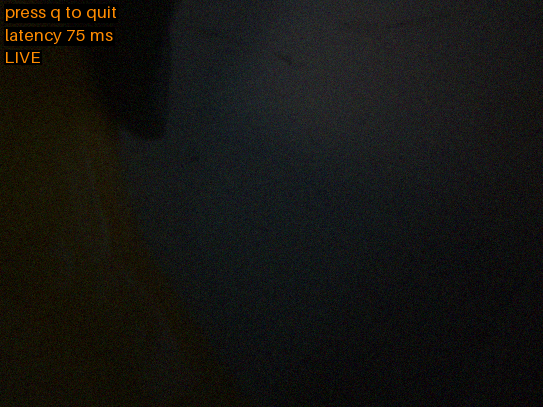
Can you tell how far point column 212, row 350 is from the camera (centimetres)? 11.6 centimeters
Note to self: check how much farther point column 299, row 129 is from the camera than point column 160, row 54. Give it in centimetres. 4.5 centimeters
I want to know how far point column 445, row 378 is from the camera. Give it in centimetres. 12.1 centimeters
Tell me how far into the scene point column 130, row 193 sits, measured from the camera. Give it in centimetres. 12.3 centimeters
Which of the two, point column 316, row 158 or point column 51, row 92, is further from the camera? point column 316, row 158
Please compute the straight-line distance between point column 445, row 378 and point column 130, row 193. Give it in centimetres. 6.9 centimeters
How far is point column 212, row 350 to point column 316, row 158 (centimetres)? 4.4 centimeters
